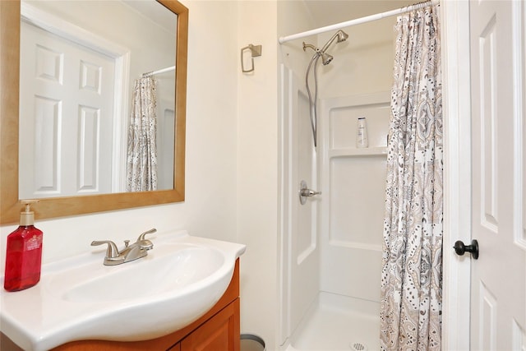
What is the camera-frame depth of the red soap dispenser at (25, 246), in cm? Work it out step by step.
Opposite edges: (27, 200), (21, 290)
Physical size parallel to the image plane ~ 21.5 cm
Apparent size = sqrt((27 - 21)**2 + (290 - 200)**2) = 90 px
Focal length ~ 240 px
Distance = focal length * physical size / apparent size = 240 * 21.5 / 90 = 57.3 cm
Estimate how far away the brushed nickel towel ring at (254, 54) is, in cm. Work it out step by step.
Opposite edges: (250, 44), (250, 73)
Physical size parallel to the image plane ~ 17.2 cm
Apparent size = 73 - 44 = 29 px
Distance = focal length * physical size / apparent size = 240 * 17.2 / 29 = 142.3 cm
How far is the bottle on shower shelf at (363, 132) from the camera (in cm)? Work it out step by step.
Opposite edges: (361, 117), (362, 147)
Physical size parallel to the image plane ~ 25.6 cm
Apparent size = sqrt((362 - 361)**2 + (147 - 117)**2) = 30 px
Distance = focal length * physical size / apparent size = 240 * 25.6 / 30 = 204.8 cm
